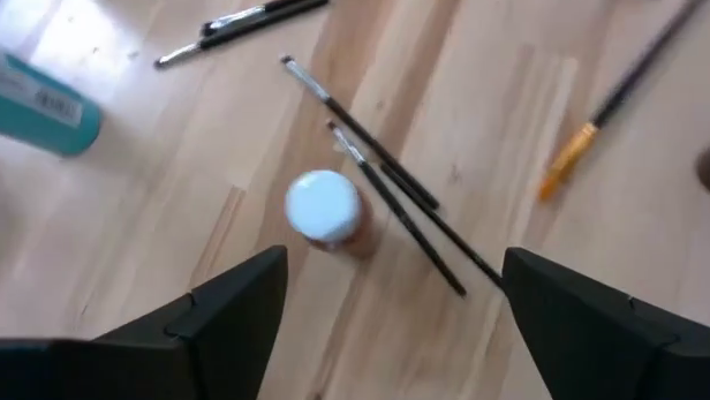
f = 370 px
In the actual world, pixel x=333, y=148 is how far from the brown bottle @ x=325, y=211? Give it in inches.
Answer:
4.7 inches or so.
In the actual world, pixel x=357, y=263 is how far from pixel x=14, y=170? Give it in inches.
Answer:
10.3 inches or so.
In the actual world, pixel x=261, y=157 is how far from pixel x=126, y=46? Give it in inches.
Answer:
5.8 inches or so.
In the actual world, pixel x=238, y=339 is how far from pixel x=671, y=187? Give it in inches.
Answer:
10.5 inches or so.
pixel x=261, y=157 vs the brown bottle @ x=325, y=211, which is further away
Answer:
Pixel x=261, y=157, I'd say.
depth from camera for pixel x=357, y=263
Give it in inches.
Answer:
Its depth is about 9.2 inches.
